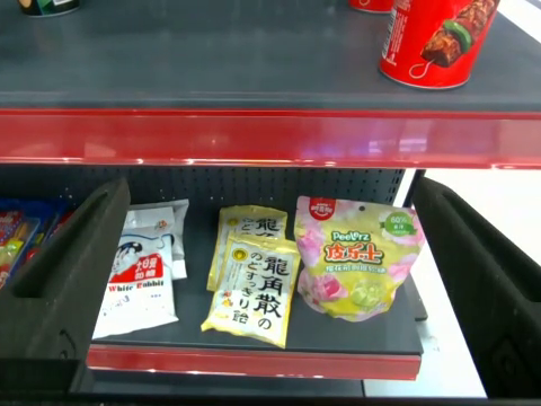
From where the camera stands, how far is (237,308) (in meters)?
0.585

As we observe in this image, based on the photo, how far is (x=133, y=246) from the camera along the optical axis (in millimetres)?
630

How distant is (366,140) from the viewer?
26.4cm

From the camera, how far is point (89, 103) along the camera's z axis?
0.251 meters

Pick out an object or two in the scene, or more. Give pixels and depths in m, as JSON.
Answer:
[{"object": "pink-green bag", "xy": [355, 254], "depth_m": 0.537}, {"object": "red can", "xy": [441, 41], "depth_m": 0.255}]

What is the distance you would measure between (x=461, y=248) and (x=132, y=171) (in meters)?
0.688

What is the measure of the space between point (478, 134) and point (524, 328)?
8.63 inches

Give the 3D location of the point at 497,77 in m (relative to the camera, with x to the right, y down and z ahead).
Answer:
(0.168, -0.093, 0.289)

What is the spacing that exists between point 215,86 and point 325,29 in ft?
0.501

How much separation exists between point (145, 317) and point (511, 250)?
1.874ft

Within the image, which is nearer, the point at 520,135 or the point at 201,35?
the point at 520,135

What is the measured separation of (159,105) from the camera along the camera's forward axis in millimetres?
252

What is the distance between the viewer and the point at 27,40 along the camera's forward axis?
0.354m

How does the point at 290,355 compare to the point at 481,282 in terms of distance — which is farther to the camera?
the point at 290,355

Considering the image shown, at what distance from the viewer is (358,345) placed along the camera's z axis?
58.8 centimetres

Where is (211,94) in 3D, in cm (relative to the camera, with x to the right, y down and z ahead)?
(-4.2, -7.7, 26.1)

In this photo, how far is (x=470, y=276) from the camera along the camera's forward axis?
0.325 feet

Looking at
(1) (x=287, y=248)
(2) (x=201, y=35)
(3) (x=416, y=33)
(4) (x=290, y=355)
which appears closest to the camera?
(3) (x=416, y=33)
